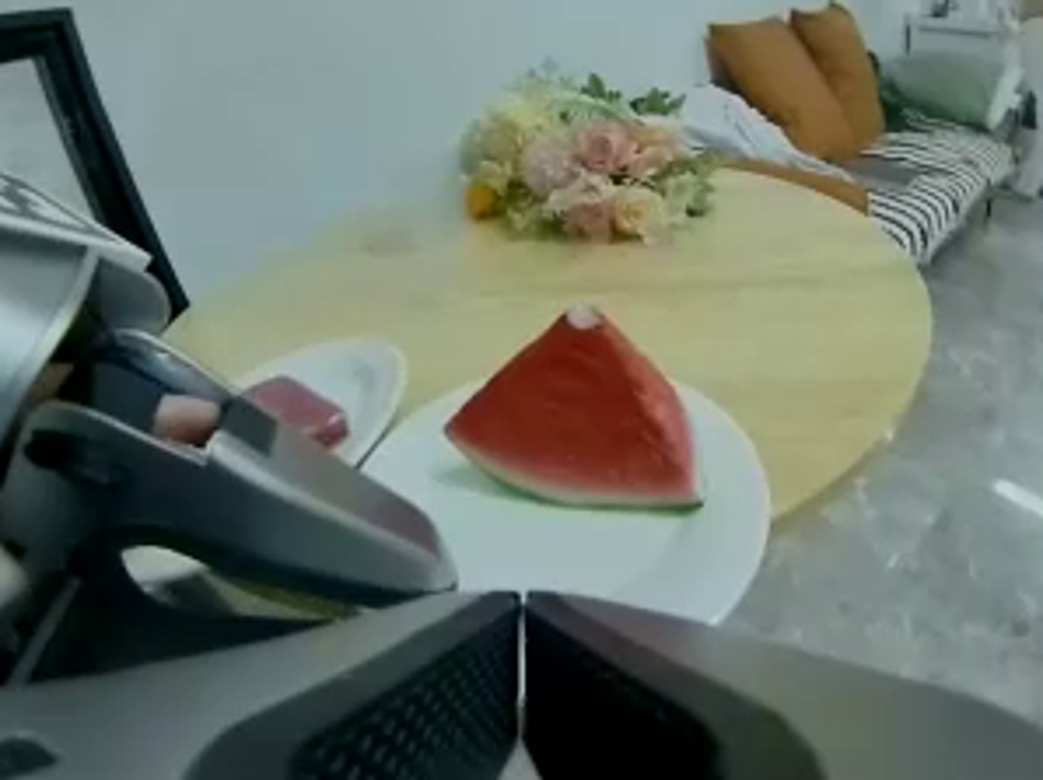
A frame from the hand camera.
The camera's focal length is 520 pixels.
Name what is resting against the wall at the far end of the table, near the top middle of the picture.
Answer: It is a bouquet of pink, peach and yellow flowers.
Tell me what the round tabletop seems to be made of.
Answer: It seems to be made of light-coloured wood.
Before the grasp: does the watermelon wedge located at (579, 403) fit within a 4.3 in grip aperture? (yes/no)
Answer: yes
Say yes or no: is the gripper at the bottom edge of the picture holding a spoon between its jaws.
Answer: No, its jaws are empty.
